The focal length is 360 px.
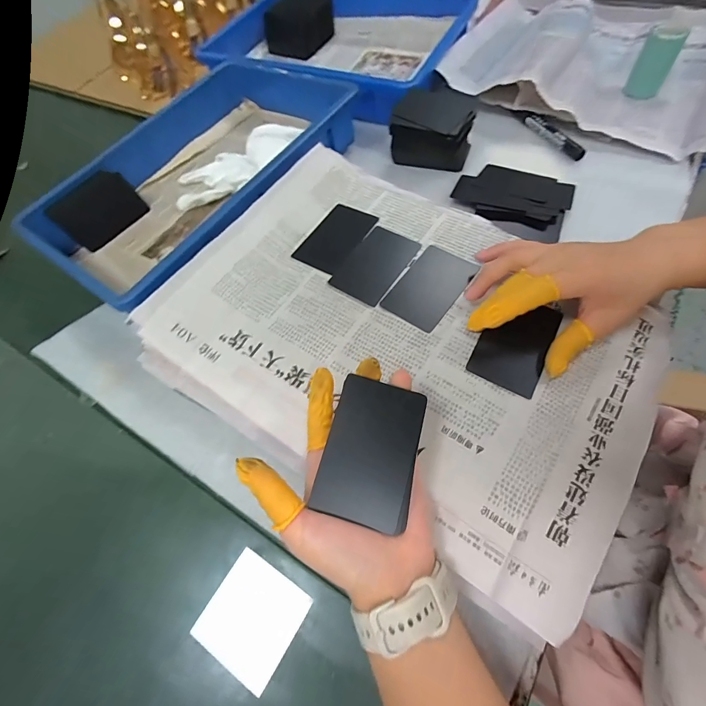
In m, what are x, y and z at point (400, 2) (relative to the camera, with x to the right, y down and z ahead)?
(0.075, -0.549, 0.575)

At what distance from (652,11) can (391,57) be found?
393 millimetres

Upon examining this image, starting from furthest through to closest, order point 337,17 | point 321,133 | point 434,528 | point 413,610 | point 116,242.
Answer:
point 337,17
point 116,242
point 321,133
point 434,528
point 413,610

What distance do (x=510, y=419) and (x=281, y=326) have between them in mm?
205

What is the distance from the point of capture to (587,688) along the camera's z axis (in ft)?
0.919

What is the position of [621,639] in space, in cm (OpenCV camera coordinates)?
(21.5, 22.9, 28.6)

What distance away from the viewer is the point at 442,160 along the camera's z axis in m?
0.453

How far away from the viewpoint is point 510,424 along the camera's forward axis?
0.876ft

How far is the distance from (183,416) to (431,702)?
277 millimetres

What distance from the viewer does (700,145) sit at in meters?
0.390

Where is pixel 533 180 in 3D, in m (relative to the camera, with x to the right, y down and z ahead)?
(0.210, -0.201, 0.423)

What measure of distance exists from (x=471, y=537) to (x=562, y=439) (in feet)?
0.319

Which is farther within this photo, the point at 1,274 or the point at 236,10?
the point at 236,10

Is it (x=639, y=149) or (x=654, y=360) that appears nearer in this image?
(x=654, y=360)

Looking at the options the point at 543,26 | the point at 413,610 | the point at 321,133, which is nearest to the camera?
the point at 413,610

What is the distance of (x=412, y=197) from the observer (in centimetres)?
38.7

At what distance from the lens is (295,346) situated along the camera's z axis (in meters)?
0.316

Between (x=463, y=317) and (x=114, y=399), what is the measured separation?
32.9 centimetres

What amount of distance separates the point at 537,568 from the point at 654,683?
0.079m

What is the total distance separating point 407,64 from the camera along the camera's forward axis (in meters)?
0.567

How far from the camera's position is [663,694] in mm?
194

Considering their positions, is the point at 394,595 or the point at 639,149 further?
the point at 639,149

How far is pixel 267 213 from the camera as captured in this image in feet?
1.230
